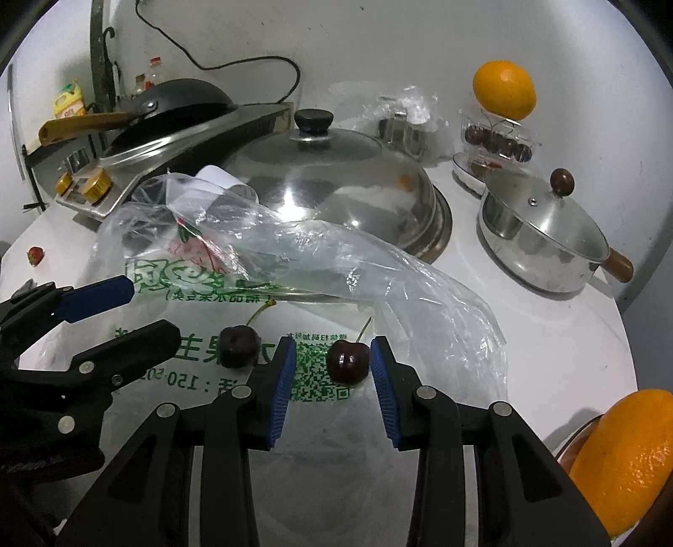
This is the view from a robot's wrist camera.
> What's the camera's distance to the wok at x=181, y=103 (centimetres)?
32.9cm
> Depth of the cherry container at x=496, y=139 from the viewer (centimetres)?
27.0cm
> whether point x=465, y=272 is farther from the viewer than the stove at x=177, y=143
no
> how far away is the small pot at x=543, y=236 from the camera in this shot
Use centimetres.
15.7cm
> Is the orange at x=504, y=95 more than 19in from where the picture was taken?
no
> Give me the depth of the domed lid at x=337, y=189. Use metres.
0.220m
